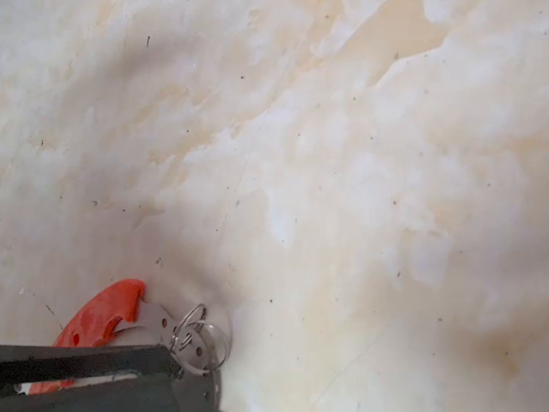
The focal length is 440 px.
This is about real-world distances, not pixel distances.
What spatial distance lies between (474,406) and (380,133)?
9.0cm

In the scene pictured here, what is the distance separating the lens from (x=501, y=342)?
11.6 centimetres

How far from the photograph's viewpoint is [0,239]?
36.4 cm

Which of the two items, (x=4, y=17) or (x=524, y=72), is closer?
(x=524, y=72)

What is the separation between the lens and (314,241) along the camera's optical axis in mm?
166

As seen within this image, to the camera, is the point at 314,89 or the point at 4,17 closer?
the point at 314,89

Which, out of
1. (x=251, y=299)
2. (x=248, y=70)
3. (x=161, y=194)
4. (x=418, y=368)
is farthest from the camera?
(x=161, y=194)

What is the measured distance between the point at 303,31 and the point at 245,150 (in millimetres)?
53

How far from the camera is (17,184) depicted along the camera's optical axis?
361mm

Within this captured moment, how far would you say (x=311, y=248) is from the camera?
16.6cm

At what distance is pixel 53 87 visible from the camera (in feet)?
1.16

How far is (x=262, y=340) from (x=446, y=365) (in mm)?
74

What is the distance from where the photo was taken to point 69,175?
1.015 feet

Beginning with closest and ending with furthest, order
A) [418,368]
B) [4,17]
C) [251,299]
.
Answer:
[418,368] < [251,299] < [4,17]

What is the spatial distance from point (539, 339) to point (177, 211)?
0.552 ft

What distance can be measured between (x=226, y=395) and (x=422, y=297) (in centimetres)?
9.3

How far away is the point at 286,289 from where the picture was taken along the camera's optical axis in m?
0.17

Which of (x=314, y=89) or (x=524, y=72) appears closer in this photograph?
(x=524, y=72)

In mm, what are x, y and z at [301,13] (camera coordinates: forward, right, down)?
(197, 13, -76)

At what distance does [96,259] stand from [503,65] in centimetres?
23.0

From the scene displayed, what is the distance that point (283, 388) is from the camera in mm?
160

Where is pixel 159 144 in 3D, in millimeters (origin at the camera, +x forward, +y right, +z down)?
(247, -61, -30)

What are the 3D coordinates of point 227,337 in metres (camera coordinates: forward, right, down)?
(0.184, -0.019, 0.053)
